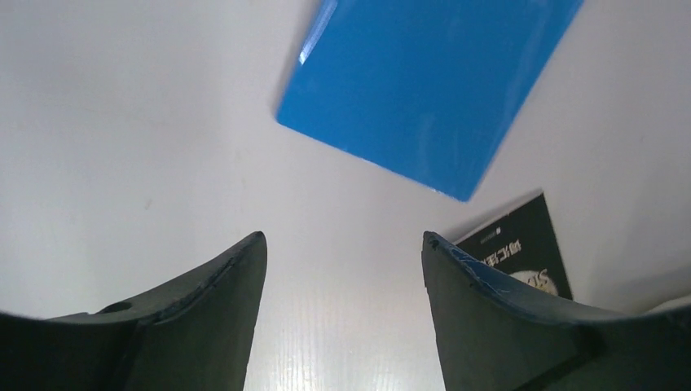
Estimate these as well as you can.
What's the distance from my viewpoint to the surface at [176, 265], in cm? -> Depth: 24.9 cm.
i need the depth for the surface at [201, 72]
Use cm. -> Depth: 21.6 cm.
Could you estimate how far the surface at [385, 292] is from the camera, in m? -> Approximately 0.286 m.
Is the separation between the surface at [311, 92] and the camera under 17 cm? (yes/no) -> no
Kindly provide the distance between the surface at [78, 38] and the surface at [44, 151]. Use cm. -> Roughly 7.2 cm in a straight line.
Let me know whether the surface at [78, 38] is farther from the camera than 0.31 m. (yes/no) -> no
